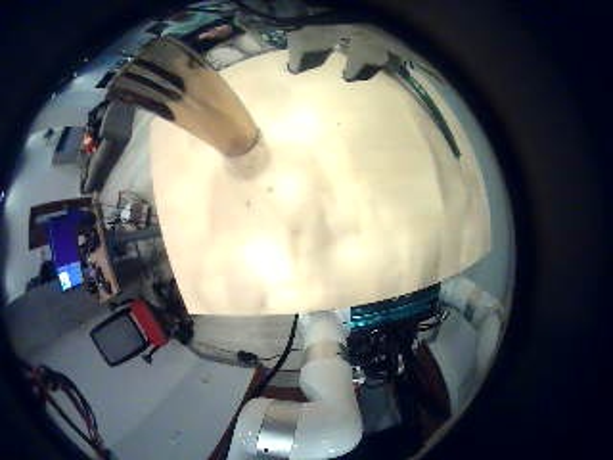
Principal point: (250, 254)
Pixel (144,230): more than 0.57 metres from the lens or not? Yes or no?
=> Yes.
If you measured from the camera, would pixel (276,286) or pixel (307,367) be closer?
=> pixel (307,367)
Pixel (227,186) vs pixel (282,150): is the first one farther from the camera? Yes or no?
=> Yes.
